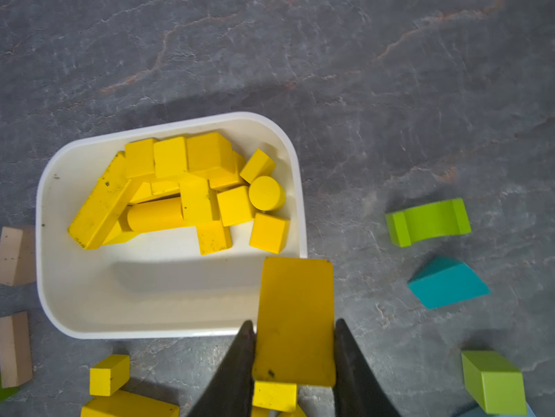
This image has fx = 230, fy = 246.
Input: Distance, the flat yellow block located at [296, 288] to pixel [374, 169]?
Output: about 17.8 cm
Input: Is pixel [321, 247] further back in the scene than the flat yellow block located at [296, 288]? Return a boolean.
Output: true
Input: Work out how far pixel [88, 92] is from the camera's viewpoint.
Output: about 30.1 cm
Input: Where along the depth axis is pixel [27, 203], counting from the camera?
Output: about 31.2 cm
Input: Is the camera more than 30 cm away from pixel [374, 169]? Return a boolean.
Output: false
